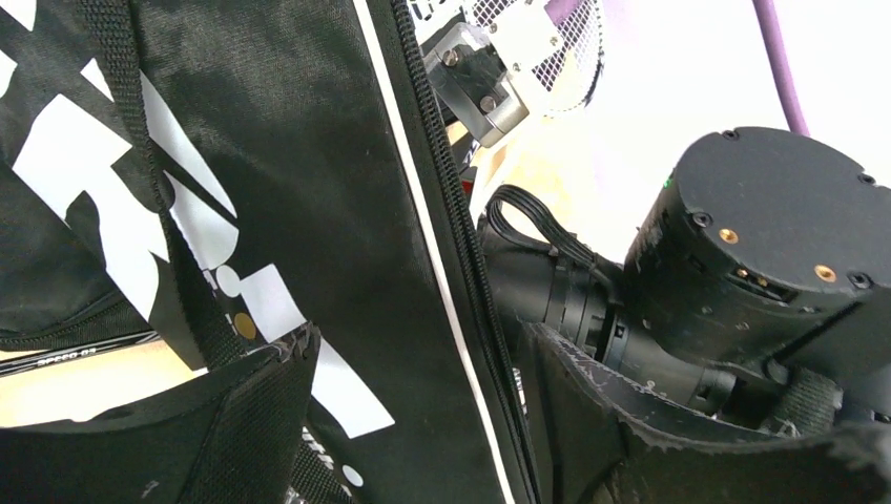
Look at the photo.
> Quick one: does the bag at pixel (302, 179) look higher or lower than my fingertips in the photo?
higher
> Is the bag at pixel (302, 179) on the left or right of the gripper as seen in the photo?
left
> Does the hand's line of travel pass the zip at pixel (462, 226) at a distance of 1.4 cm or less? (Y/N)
N
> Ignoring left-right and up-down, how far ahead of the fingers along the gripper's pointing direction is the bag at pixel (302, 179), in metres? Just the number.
0.031
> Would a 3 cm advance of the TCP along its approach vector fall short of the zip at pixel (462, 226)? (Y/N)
N
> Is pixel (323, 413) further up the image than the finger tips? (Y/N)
N
